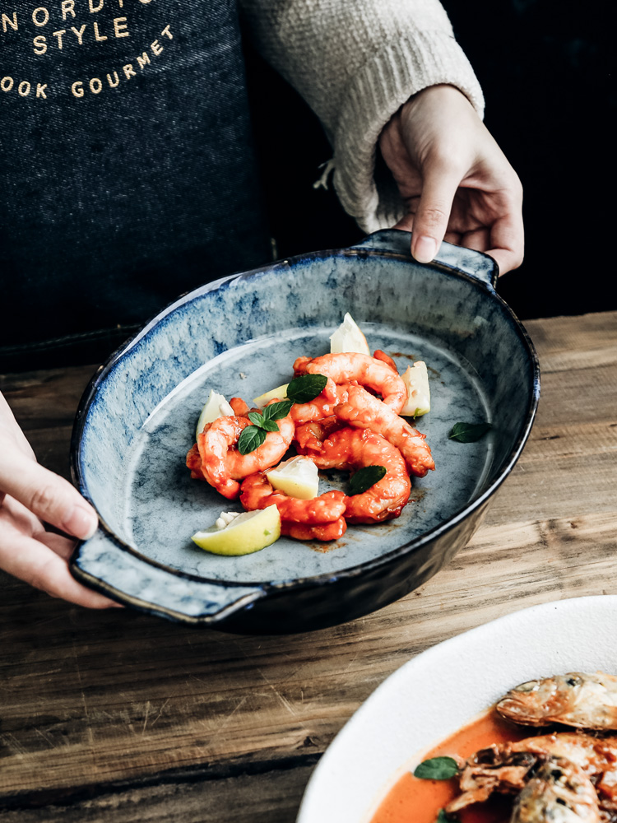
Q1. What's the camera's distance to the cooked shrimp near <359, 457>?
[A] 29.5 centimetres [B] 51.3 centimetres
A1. [B] 51.3 centimetres

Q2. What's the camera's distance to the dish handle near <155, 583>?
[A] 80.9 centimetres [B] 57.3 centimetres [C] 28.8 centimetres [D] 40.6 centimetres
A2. [D] 40.6 centimetres

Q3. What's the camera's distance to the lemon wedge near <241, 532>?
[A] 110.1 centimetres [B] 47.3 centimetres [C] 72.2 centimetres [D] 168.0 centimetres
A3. [B] 47.3 centimetres

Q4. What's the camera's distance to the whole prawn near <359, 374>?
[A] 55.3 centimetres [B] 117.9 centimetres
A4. [A] 55.3 centimetres

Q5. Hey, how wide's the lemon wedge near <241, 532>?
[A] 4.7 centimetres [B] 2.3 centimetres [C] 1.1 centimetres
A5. [B] 2.3 centimetres

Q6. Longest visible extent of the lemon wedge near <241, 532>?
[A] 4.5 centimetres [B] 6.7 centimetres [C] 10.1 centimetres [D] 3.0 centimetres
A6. [A] 4.5 centimetres

